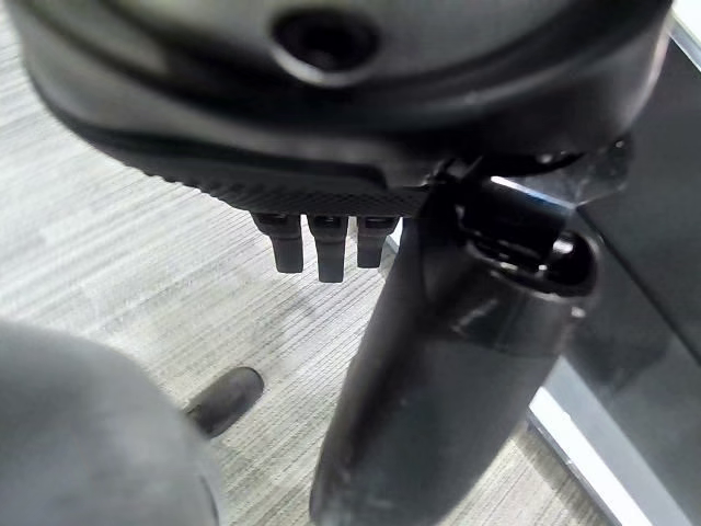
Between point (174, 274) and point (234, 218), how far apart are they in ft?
0.45

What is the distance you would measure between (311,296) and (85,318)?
35.1 centimetres

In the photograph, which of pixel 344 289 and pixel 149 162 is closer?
pixel 149 162

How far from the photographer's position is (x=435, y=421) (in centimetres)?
7.3

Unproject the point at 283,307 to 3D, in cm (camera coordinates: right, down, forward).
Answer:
(-14.5, 5.5, 57.8)

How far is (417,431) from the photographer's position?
75 mm

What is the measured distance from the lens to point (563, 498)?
603 mm

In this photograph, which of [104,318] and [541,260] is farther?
[104,318]

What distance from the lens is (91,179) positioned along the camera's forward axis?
0.56 meters

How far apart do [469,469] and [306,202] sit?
0.236 feet

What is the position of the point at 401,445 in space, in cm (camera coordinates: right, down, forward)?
(0.8, 4.0, 7.8)

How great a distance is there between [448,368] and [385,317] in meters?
0.02

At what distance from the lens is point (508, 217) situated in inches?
2.48

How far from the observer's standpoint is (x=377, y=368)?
0.08 metres

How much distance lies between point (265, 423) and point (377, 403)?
52.9 cm

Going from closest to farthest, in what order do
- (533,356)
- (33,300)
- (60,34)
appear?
(60,34)
(533,356)
(33,300)

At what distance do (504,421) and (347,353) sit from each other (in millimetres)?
529

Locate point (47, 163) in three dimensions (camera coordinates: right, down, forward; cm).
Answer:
(-53.8, -18.9, 55.5)

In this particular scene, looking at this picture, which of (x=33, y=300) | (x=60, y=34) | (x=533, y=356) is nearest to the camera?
(x=60, y=34)

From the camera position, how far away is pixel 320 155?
5.8 cm

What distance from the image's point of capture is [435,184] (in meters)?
0.07

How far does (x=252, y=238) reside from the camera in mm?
590

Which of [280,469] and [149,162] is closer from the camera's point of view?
[149,162]
